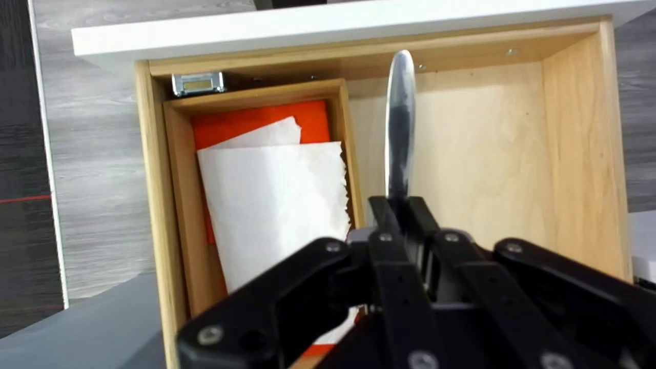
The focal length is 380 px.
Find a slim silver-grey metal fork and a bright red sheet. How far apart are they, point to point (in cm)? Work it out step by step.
Slim silver-grey metal fork: pixel (401, 123), depth ~ 16.0 cm
Bright red sheet: pixel (307, 120), depth ~ 35.9 cm
Difference in the image plane ~ 6.3 cm
Depth difference = 35.9 - 16.0 = 19.9 cm
Straight-line distance = sqrt(difference in the image plane**2 + depth difference**2) = sqrt(6.3**2 + 19.9**2) = 20.9 cm
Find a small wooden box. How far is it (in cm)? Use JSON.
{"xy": [256, 93], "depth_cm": 31.8}
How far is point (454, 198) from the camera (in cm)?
38.2
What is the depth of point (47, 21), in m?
1.063
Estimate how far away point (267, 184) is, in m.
0.355
